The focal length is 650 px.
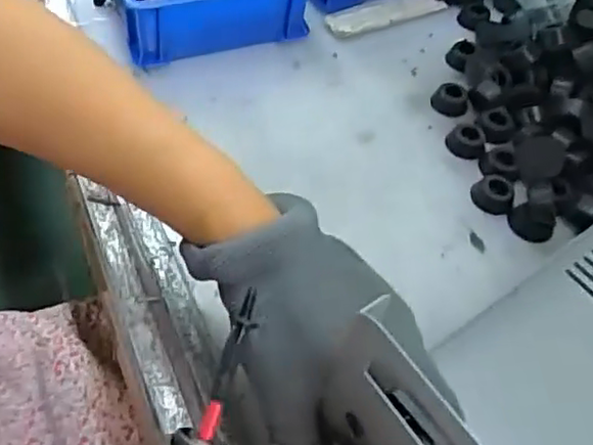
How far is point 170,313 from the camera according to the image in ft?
1.206

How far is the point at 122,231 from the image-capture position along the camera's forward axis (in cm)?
39.0

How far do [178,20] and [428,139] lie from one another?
19.1 centimetres

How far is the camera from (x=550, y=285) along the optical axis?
377mm

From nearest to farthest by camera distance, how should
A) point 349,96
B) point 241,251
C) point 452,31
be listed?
point 241,251
point 349,96
point 452,31

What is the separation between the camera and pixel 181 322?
1.202ft

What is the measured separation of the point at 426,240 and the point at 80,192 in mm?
213

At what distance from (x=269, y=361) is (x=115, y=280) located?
138 millimetres

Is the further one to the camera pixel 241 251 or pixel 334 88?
pixel 334 88

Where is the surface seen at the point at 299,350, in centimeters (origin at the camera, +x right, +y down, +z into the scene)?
(-0.1, 4.8, 27.1)

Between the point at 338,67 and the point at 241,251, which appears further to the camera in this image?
the point at 338,67

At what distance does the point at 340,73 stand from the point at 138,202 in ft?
0.791

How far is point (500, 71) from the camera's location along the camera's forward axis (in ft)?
1.571

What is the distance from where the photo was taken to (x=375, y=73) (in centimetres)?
49.0

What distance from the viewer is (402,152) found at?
0.455m

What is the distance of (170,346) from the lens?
0.355m

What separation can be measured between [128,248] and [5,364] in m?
0.149

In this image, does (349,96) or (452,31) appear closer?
(349,96)

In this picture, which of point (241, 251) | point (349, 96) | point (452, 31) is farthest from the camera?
point (452, 31)

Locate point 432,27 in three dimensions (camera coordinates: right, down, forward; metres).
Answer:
(0.107, -0.157, 0.527)

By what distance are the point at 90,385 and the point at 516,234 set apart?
0.965ft

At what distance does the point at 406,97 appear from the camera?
48.0 centimetres

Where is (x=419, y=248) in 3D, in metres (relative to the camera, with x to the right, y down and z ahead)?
(0.069, 0.012, 0.414)
